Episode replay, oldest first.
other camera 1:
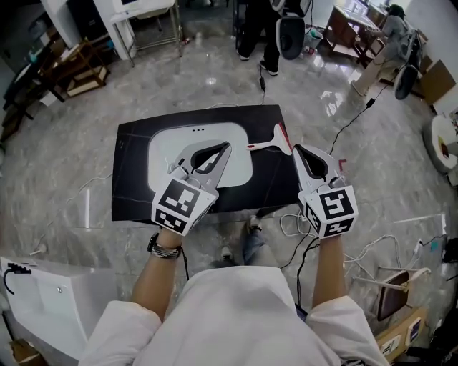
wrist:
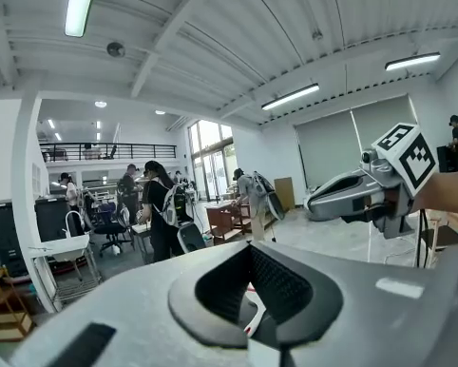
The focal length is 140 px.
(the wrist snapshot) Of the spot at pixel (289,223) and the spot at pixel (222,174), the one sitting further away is the spot at pixel (222,174).
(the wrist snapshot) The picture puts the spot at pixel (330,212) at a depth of seventeen centimetres.
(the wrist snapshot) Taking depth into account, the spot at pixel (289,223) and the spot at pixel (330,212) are three hundred forty-one centimetres apart.
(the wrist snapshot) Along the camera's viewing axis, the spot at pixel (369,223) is one hundred eighty-eight centimetres out.
